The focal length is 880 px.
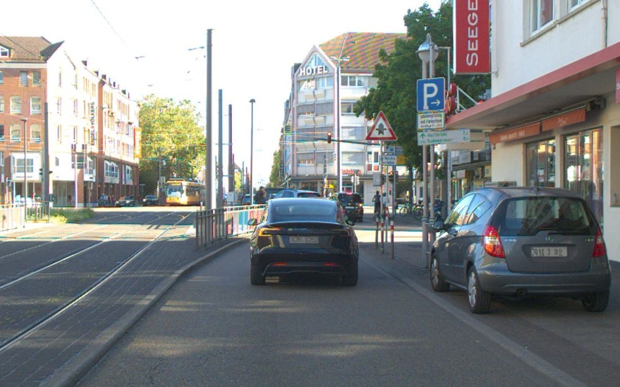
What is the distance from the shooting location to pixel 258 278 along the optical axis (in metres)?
14.7

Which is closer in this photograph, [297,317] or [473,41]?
[297,317]

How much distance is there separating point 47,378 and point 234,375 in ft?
5.07

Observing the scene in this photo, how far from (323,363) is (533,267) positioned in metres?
4.05

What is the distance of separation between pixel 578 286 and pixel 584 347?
7.65 feet

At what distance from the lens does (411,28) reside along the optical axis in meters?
46.1

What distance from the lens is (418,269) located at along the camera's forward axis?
58.5 ft

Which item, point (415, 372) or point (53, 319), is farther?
point (53, 319)

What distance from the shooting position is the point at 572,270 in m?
11.1

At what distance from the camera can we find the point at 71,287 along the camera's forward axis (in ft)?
45.3

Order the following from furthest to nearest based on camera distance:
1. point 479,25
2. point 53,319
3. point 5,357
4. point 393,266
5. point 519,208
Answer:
point 479,25 > point 393,266 > point 519,208 > point 53,319 > point 5,357

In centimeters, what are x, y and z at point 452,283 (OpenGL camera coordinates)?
(224, -135, -1384)

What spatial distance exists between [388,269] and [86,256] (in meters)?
7.42

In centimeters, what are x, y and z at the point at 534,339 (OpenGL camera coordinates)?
(236, -147, -930)

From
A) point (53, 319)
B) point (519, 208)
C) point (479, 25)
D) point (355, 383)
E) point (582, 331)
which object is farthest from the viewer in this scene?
point (479, 25)

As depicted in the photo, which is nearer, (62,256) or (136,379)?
(136,379)

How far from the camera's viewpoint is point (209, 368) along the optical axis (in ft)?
25.8

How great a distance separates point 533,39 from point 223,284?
11.6m

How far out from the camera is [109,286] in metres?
14.2

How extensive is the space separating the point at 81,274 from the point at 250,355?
8377mm

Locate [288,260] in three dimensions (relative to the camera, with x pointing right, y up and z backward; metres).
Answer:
(-0.34, -1.02, -14.23)

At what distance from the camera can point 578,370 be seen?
7.70 metres

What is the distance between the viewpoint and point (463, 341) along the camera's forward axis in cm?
946
